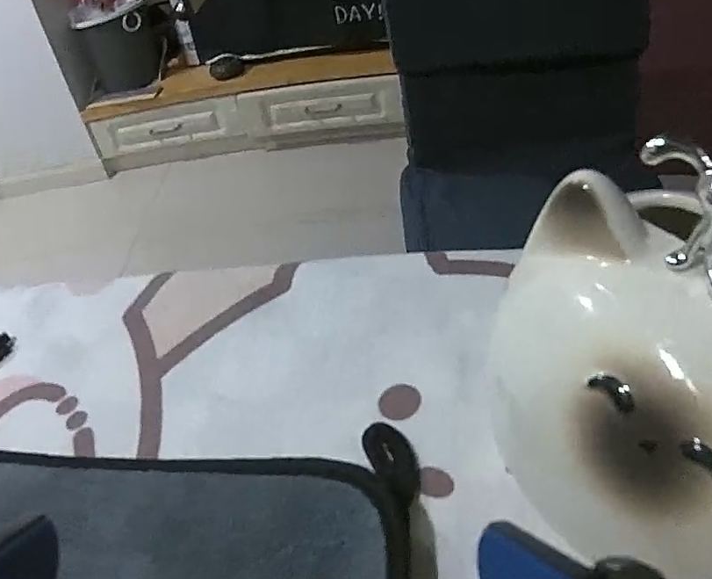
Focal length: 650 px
How much extra depth does the point at <283, 197> have over the ceramic cat bowl seen at <701, 410>?
160 centimetres
The point at <392, 6> vs the point at <265, 248>, which is nearer the lens?
the point at <392, 6>
Is it more than 40 centimetres from the camera to the point at <632, 226>? Reply YES or NO.
NO
Find the distance between the point at <436, 213> and the camera.
92 centimetres
please estimate depth for the point at <370, 148>
188 centimetres
Depth to the point at <145, 237>, please.
174 centimetres
how far away is the ceramic cat bowl seen at <701, 410> from the point at <370, 148>
177 centimetres
Using depth, how far is the point at <145, 237> from the point at <632, 226>?
169 centimetres
